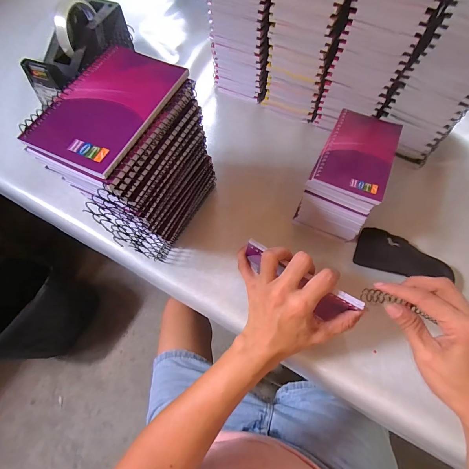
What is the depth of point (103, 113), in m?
0.227
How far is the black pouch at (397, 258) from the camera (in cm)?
36.9
